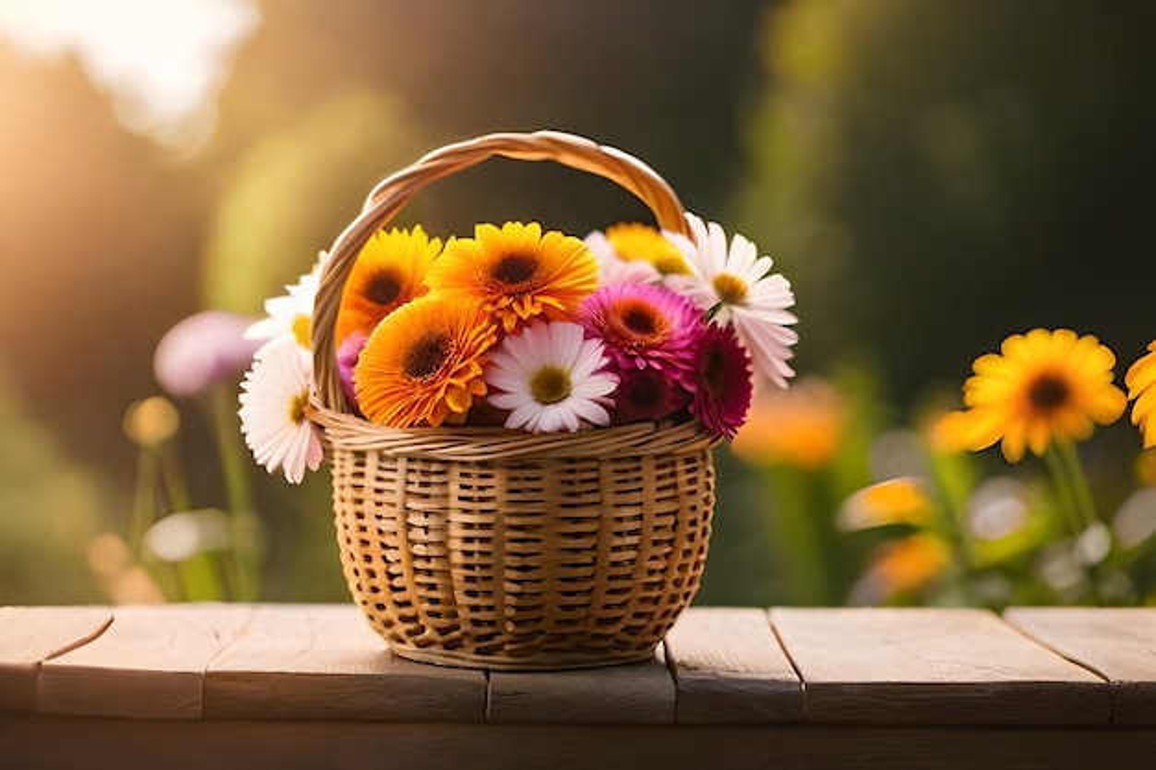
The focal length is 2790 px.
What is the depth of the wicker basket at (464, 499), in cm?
152.9
